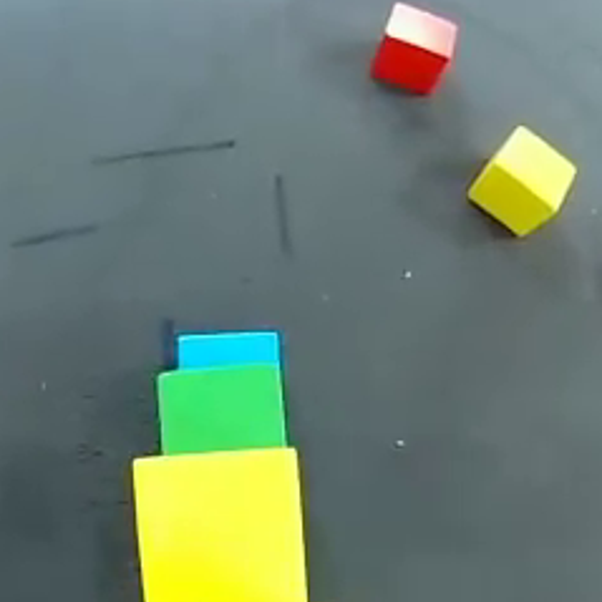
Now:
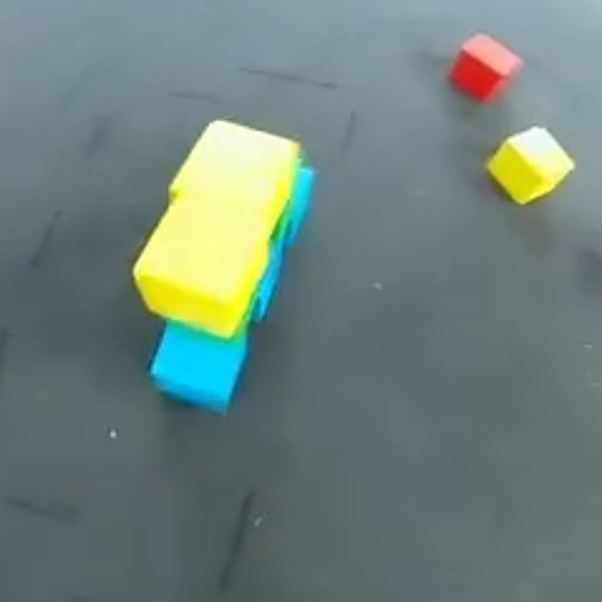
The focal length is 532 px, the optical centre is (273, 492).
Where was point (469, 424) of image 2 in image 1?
[543, 558]
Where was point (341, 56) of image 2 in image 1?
[224, 92]
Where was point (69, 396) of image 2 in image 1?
out of view
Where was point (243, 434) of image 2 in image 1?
out of view
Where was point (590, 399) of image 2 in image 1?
out of view
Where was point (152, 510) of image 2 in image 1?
out of view
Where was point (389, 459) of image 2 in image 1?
out of view
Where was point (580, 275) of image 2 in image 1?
out of view
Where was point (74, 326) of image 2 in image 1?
out of view
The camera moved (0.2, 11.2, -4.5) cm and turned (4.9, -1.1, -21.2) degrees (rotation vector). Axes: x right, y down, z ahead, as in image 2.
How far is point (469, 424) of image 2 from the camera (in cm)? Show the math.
Same point in image 1: (543, 558)
Lens distortion: too large to triangulate
Depth by eye ≈ 23.2 cm
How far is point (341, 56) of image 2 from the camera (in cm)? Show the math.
Same point in image 1: (224, 92)
Lens distortion: too large to triangulate
Depth by eye ≈ 24.1 cm
